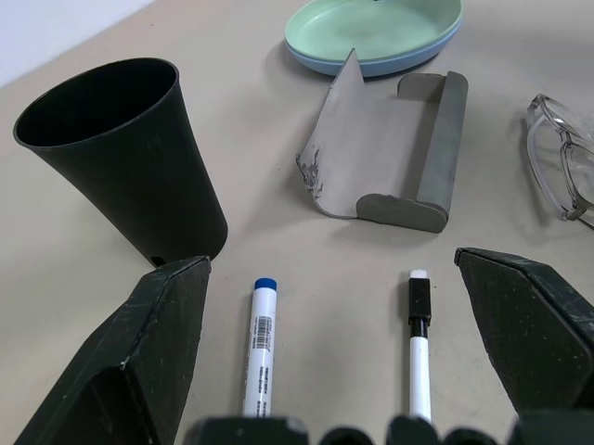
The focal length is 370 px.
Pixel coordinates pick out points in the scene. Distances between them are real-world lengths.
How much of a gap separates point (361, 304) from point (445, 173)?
0.314 feet

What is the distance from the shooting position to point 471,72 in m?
0.32

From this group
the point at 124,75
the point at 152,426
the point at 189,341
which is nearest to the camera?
the point at 152,426

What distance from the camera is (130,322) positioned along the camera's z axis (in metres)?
0.07

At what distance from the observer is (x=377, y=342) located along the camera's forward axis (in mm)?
186

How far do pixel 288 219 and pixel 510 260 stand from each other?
0.17 m

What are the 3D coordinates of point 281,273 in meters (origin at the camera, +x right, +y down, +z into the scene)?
(-0.009, 0.030, 0.221)

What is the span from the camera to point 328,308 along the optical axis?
203 mm

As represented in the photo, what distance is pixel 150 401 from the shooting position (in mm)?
63

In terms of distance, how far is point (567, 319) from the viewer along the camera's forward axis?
0.206 ft

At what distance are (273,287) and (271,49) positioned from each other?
1.067ft

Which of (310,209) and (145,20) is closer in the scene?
(310,209)

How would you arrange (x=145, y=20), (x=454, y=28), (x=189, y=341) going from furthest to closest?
1. (x=145, y=20)
2. (x=454, y=28)
3. (x=189, y=341)

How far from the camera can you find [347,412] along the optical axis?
0.552 feet

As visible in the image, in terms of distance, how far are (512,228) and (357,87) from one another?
15.9 centimetres

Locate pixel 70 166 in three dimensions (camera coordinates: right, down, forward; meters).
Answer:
(-0.097, -0.025, 0.156)

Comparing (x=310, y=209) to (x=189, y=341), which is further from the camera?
(x=310, y=209)

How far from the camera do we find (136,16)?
57.4cm

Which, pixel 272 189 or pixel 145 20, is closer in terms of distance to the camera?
pixel 272 189

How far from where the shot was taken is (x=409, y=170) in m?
0.26

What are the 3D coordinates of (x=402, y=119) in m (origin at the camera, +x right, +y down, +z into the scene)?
(0.085, -0.086, 0.297)

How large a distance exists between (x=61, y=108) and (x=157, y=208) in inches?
2.73

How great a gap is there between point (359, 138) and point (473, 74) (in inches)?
5.15
